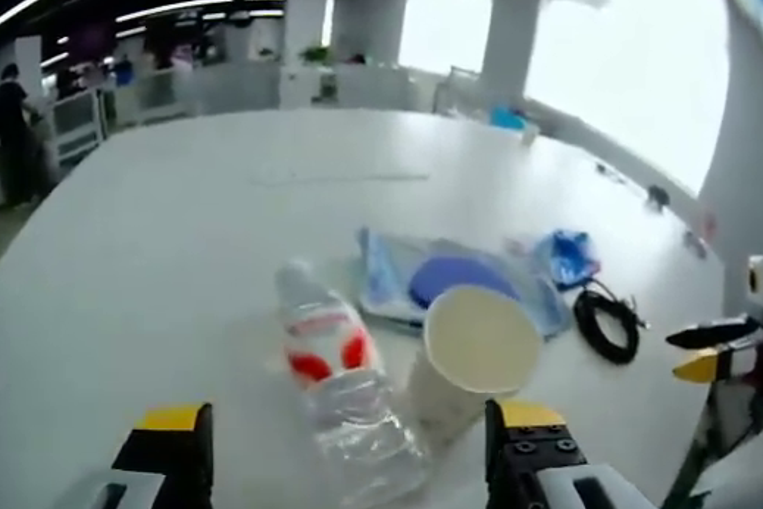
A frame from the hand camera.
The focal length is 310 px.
Query: If the plastic bottle located at (344, 362) were shoved straight toward the white paper cup, which way would it slide in the camera's view, left or right? Answer in JSON.
Result: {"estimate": "right"}
Query: If the plastic bottle located at (344, 362) were turned to face away from the white paper cup, which way would it face in the image, left or right? Answer in JSON.
Result: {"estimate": "left"}
